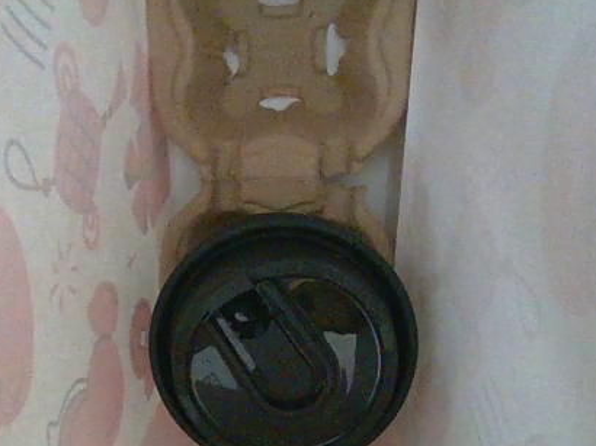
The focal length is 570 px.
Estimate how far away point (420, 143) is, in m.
0.210
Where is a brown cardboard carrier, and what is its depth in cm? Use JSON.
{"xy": [278, 38], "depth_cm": 27.1}
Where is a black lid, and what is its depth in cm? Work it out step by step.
Pixel: (285, 345)
Opposite edges: (150, 343), (416, 343)
Size in pixels = 416 − 150 = 266 px
Physical size ≈ 8.5 cm
Distance = focal length × physical size ÷ size in pixels = 570 × 8.5 ÷ 266 = 18.2 cm
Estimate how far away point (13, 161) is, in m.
0.128
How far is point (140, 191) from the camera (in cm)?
23.2
